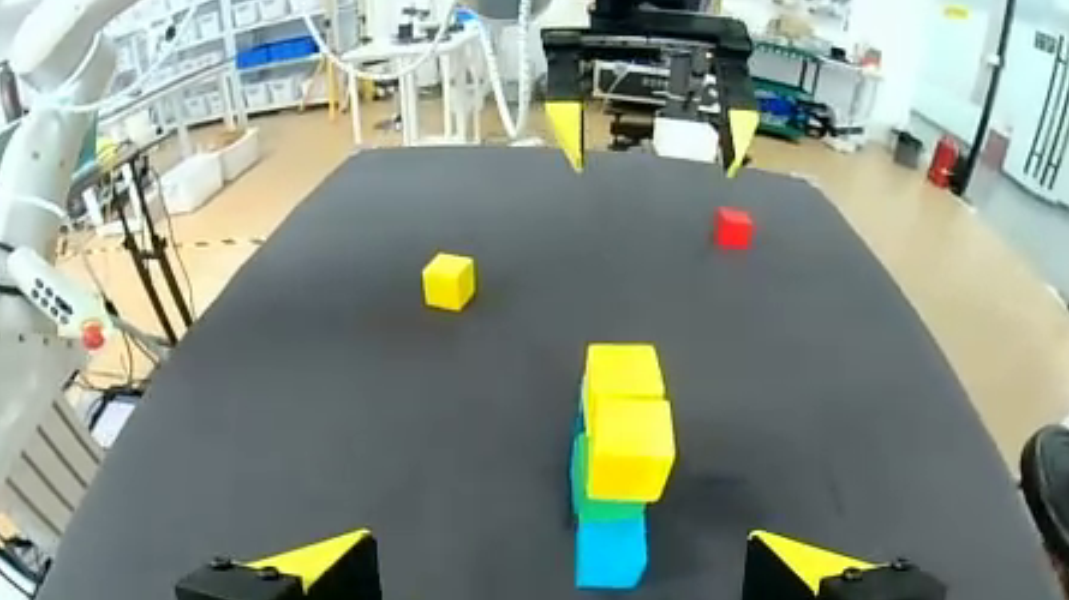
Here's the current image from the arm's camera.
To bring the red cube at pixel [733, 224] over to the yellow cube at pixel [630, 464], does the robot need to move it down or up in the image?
down
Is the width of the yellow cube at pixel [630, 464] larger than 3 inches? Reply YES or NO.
NO
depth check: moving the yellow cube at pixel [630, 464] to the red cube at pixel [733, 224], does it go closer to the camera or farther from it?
farther
